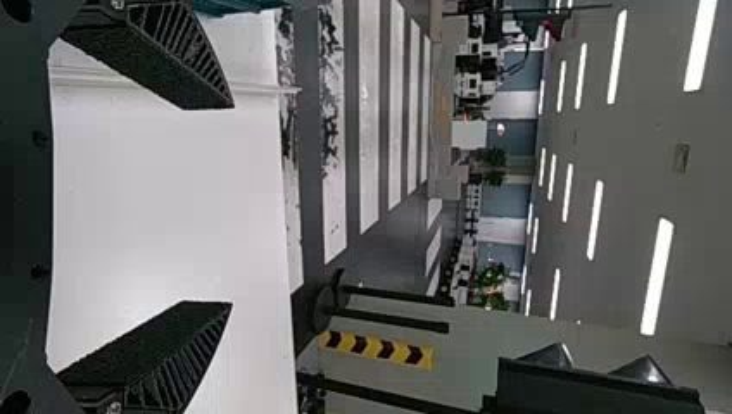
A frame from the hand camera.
How far off is point <423, 16> from whoever took this picture? A rough figure will do. around 5.3 metres
From where this photo was taken, how far away is point <392, 183>? A rough figure will do. around 4.3 metres
Distance from camera to point <401, 111>: does it exceed 2.5 metres? yes
